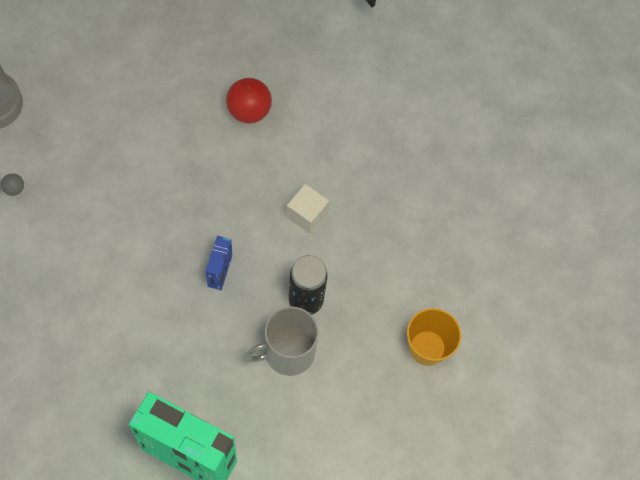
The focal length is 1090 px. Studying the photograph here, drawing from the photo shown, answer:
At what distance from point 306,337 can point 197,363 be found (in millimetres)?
190

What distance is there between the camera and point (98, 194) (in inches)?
76.56

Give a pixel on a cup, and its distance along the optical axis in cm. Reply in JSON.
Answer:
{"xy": [433, 336], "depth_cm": 187.1}

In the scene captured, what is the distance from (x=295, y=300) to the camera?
182.0 centimetres

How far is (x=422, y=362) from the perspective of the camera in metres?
1.828

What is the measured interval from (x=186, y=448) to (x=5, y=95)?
29.17 inches

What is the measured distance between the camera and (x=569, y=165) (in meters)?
2.011

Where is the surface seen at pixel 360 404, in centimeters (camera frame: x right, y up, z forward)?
(6.8, -27.6, 182.5)

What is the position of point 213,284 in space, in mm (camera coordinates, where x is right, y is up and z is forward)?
(-183, -76, 1868)

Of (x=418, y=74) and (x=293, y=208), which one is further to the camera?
(x=418, y=74)

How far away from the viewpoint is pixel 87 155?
197.2 cm

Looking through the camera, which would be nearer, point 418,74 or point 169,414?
point 169,414

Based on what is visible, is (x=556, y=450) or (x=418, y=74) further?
(x=418, y=74)

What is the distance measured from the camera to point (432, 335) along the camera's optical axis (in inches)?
73.68

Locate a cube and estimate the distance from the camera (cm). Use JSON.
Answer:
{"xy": [307, 208], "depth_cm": 189.5}

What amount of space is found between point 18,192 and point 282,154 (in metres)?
0.474

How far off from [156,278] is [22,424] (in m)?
0.329

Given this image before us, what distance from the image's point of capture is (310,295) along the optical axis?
1.774m

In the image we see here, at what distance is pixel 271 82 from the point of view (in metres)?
2.047
